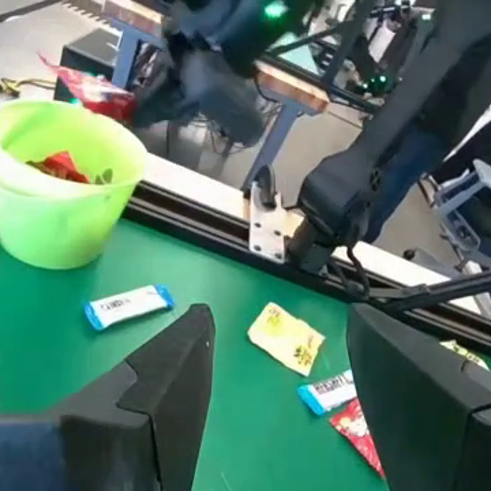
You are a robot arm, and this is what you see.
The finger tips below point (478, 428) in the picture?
Nope.

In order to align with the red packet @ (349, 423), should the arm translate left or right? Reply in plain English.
To reach the red packet @ (349, 423), the hand has to go right.

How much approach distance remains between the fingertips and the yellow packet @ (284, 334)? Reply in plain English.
The approach depth from the fingertips to the yellow packet @ (284, 334) is about 338 mm.

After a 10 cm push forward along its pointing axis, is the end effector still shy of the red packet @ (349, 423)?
yep

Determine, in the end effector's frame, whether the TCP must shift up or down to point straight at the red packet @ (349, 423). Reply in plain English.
In the tool frame, the vertical direction toward the red packet @ (349, 423) is down.

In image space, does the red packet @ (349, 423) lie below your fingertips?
Yep.

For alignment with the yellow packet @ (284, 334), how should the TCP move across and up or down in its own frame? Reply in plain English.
The alignment correction needed for the yellow packet @ (284, 334) in gripper coordinates is 32 mm to the right and 205 mm down.

